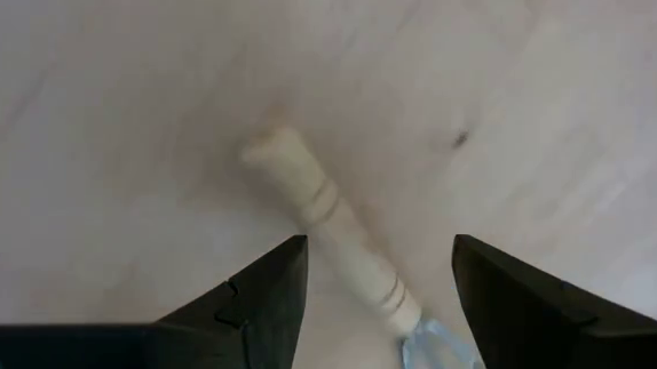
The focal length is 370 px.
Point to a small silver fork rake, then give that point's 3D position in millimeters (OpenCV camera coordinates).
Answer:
[335,237], at (3, 20, 138)

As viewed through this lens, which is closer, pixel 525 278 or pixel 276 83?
pixel 525 278

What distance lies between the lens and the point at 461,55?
4.83 inches

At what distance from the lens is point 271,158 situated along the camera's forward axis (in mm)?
119

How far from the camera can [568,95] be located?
0.139m

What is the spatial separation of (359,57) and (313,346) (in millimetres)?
117

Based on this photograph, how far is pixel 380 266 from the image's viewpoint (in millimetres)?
147

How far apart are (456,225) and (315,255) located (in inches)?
2.32

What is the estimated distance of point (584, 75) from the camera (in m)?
0.137

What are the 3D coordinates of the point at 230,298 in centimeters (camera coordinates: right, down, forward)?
(-1.8, 2.1, 6.7)

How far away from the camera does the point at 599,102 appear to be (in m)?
0.143

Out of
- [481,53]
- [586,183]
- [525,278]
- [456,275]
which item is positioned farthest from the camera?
[586,183]

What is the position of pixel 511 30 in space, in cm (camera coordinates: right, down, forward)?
(6.3, -5.3, 12.3)

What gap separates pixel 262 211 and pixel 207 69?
49 mm

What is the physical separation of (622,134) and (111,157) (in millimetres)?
195

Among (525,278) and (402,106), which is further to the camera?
(402,106)

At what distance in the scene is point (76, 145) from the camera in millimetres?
107

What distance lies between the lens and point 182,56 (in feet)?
0.342
